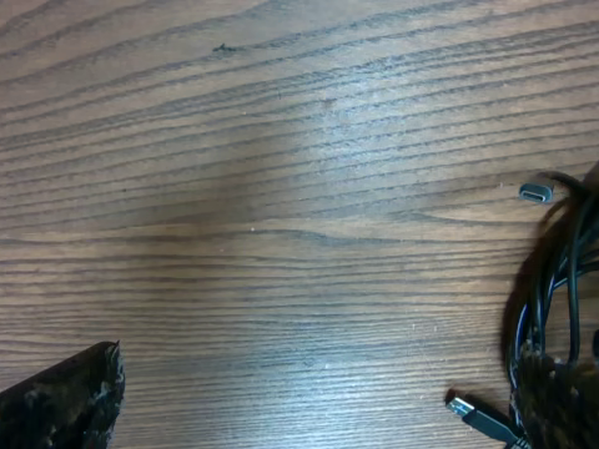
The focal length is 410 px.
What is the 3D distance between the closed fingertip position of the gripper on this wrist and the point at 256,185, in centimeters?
13.0

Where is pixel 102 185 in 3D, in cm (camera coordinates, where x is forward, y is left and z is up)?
(20.8, 9.7, 2.0)

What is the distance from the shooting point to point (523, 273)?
0.22m

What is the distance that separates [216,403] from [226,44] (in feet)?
0.62

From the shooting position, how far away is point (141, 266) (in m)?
0.21

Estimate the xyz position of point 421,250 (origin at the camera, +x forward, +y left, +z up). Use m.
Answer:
(0.218, -0.067, -0.014)

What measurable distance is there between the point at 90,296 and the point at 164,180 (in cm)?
7.2

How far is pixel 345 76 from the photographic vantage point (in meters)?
0.20

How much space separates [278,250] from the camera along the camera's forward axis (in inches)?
8.49

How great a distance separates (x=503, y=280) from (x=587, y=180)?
72 mm

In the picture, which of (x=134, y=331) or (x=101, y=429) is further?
(x=134, y=331)

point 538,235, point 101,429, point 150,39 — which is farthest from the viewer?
point 538,235

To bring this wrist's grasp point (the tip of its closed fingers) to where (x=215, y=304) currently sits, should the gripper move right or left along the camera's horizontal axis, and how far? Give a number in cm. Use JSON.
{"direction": "left", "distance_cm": 5.0}

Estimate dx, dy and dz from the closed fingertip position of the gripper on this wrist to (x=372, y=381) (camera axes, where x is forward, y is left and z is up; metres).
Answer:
(0.135, -0.036, -0.056)

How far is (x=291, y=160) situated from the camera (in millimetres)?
208

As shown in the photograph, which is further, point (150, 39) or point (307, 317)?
point (307, 317)

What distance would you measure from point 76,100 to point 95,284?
9.2 centimetres

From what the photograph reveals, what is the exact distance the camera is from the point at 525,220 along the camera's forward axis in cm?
21.7

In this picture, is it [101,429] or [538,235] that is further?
[538,235]

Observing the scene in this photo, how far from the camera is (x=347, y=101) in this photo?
20.4cm

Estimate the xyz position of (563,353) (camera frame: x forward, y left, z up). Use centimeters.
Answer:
(23.1, -15.8, -7.8)

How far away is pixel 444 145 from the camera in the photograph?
0.21 meters

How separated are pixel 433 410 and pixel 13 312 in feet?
0.78

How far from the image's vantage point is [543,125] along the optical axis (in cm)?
20.9

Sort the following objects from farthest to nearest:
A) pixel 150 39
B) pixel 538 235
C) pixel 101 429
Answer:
pixel 538 235, pixel 150 39, pixel 101 429

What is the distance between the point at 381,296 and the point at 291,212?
68 mm

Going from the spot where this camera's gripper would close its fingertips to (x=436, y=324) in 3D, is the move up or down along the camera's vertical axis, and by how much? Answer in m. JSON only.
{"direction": "down", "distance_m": 0.023}
